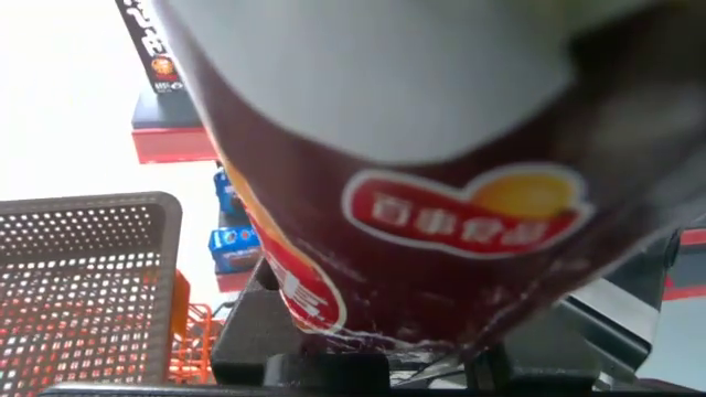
1. What's the camera depth reading for the spot at [136, 214]? I need it in cm. Say it as you would aloud.
thirty-eight centimetres
2. Can you tell how far the spot at [124, 227] is from the camera? I need it in cm. Say it as you would aloud.
thirty-nine centimetres
3. At what distance from the camera does the spot at [149, 211] appear? I need it in cm. Say it as you would aloud.
thirty-seven centimetres
4. How far is the spot at [196, 133] from me, looking through this camera? I need it in cm. Say it as you would aloud.
forty centimetres
5. Estimate how far from the lens the spot at [122, 223] is. I need it in cm. Say it as you would aloud.
thirty-nine centimetres
6. Measure how far the spot at [136, 214] and the spot at [196, 133] are from each other. I need it in cm. Say it as you would aloud.
eleven centimetres
7. Need depth of the spot at [94, 203] from the camera. I need it in cm. Say it as you would aloud.
thirty-seven centimetres
8. From where this photo was taken, how far away is the spot at [129, 202]? I need it in cm. Say it as you would aloud.
thirty-seven centimetres
